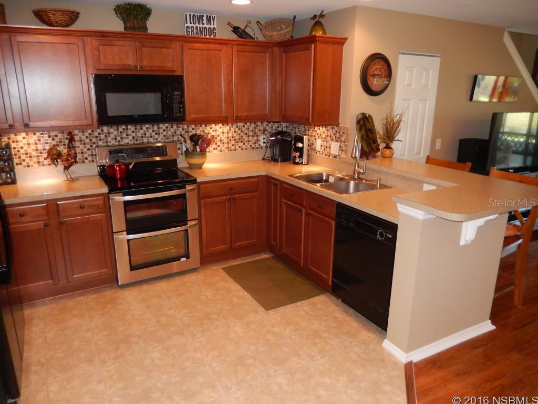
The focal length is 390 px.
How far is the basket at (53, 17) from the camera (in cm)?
320.2
